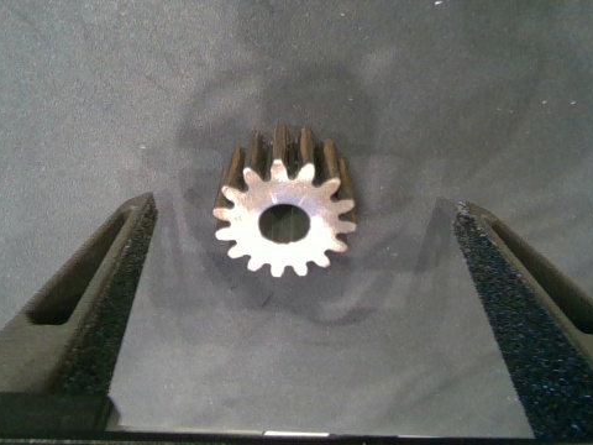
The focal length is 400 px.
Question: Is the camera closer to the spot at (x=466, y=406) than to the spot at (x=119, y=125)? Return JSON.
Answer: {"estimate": false}

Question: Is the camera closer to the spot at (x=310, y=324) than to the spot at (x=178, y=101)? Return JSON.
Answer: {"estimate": false}

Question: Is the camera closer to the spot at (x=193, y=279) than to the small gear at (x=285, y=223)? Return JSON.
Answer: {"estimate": false}

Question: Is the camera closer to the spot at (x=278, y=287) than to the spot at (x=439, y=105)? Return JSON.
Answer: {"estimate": false}

